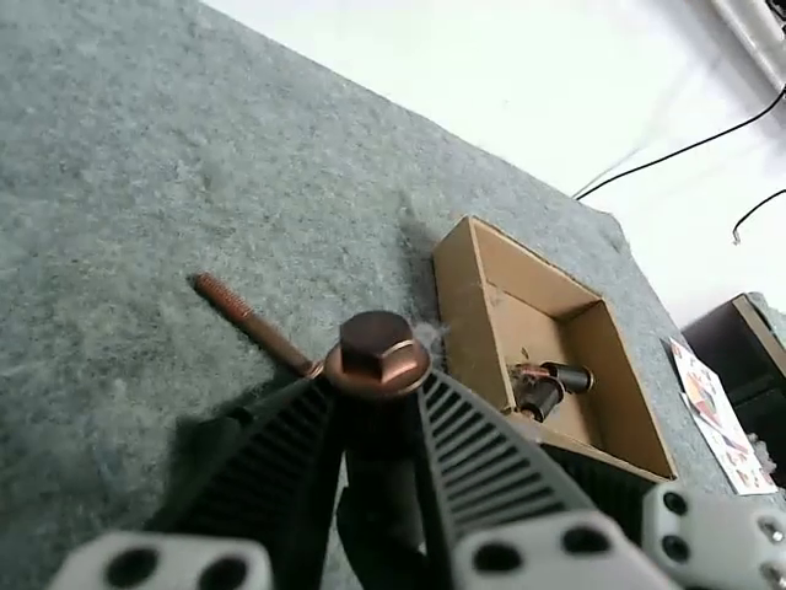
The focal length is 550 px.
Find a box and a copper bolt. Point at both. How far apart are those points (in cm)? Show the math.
Box: pixel (511, 310), depth ~ 40.5 cm
Copper bolt: pixel (233, 307), depth ~ 24.4 cm
Gap across the image ~ 15.7 cm
Depth gap = 40.5 - 24.4 = 16.1 cm
Straight-line distance = sqrt(gap across the image**2 + depth gap**2) = sqrt(15.7**2 + 16.1**2) = 22.5 cm
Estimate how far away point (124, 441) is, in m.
0.185
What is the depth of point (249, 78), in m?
0.370
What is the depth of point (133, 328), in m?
0.210
